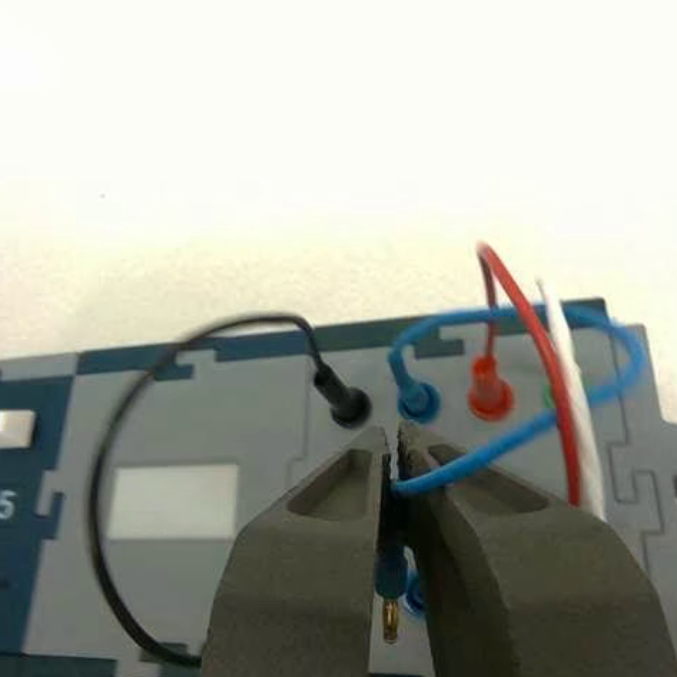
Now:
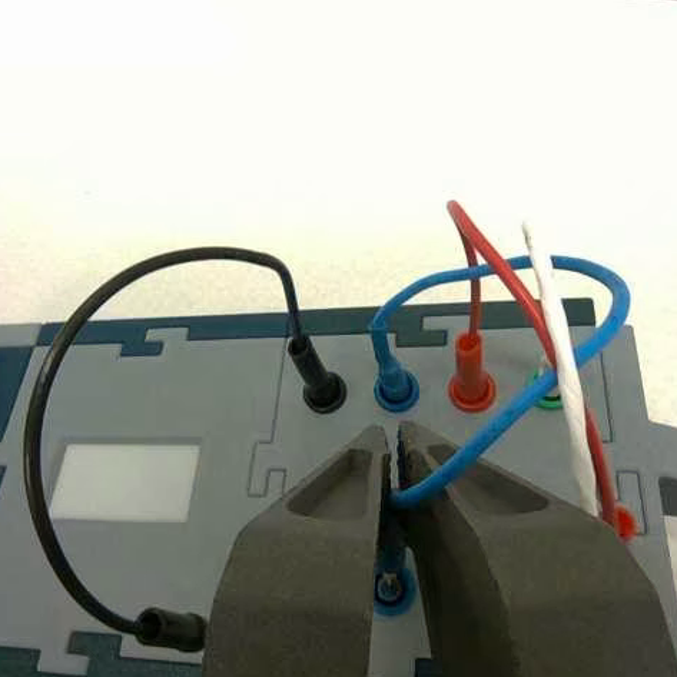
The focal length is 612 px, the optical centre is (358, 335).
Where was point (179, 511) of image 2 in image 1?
[224, 528]
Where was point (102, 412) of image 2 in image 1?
[145, 437]
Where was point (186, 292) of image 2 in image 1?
[210, 291]
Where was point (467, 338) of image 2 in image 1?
[483, 361]
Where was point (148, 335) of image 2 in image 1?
[178, 359]
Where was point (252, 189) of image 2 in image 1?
[263, 182]
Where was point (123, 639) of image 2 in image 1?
[186, 647]
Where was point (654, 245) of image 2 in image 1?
[670, 213]
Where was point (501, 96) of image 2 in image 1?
[506, 62]
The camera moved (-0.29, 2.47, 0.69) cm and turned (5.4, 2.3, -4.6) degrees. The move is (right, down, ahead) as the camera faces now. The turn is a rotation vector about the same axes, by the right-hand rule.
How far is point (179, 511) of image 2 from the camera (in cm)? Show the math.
Match in image 1: (224, 528)
Lens distortion: small
With the camera's turn undone = (224, 528) rotated by (-5.4, -2.3, 4.6) degrees = (175, 583)
Parallax in y = 583 - 511 = 72 px
Pixels from centre = 583 - 335 = 248 px
Depth = (focal length * move down - pixels from centre * move ahead) / parallax = (612 * 2.47 - 248 * 0.69) / 72 = (1511.64 - 171.12) / 72 = 1340.52 / 72 = 18.6 cm
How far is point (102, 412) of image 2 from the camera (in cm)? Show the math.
Match in image 1: (145, 437)
Lens distortion: small
With the camera's turn undone = (145, 437) rotated by (-5.4, -2.3, 4.6) degrees = (102, 480)
Parallax in y = 480 - 412 = 68 px
Pixels from centre = 480 - 335 = 145 px
Depth = (focal length * move down - pixels from centre * move ahead) / parallax = (612 * 2.47 - 145 * 0.69) / 68 = (1511.64 - 100.05) / 68 = 1411.59 / 68 = 20.8 cm
